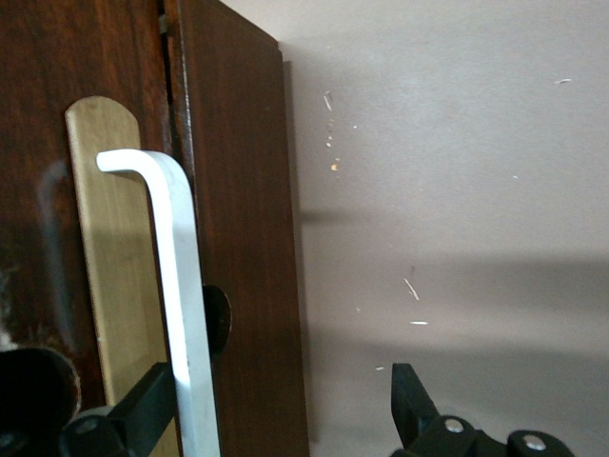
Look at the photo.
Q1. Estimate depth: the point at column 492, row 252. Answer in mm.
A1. The point at column 492, row 252 sits about 227 millimeters away.

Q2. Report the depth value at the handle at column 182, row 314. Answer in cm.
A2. Its depth is about 12.9 centimeters.

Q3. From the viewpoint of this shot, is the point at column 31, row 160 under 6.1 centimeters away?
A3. No.

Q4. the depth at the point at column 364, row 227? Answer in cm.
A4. Around 26.0 centimeters.

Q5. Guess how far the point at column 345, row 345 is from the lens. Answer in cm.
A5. Depth: 27.9 centimeters.

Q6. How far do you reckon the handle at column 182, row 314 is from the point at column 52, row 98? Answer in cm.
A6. That's roughly 8.4 centimeters.

